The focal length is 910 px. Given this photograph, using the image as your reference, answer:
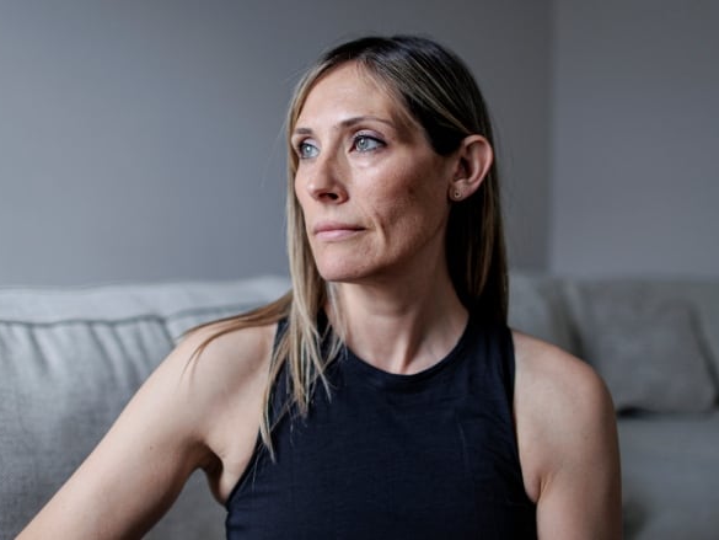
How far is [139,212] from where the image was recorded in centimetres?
210

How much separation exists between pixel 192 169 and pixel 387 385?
3.97ft

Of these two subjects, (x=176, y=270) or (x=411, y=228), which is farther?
(x=176, y=270)

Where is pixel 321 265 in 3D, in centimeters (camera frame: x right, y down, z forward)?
(-5, -1, 109)

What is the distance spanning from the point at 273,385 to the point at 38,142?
100 cm

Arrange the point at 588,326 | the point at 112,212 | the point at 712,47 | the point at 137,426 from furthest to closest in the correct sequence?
the point at 712,47 > the point at 588,326 > the point at 112,212 > the point at 137,426

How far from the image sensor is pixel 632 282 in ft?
8.54

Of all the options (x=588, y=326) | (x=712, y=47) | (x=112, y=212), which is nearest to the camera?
(x=112, y=212)

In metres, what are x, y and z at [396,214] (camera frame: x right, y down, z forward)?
(0.04, -0.07, 1.10)

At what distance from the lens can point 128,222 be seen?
208 centimetres

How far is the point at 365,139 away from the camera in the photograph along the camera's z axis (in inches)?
44.0

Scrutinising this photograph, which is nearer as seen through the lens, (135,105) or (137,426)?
(137,426)

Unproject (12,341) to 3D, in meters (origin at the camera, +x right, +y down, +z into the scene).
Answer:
(-0.48, 0.10, 1.23)

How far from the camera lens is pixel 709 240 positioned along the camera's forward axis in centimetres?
319

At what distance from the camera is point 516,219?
343 centimetres

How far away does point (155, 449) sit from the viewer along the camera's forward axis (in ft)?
3.51

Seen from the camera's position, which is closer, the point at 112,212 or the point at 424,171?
the point at 424,171

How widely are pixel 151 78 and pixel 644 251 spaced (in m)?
2.00

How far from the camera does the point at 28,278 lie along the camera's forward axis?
1.88 meters

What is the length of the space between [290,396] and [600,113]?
8.58 ft

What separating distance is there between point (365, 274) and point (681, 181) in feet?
7.98

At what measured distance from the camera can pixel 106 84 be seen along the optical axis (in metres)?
2.01

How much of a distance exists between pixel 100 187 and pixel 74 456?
0.96 meters
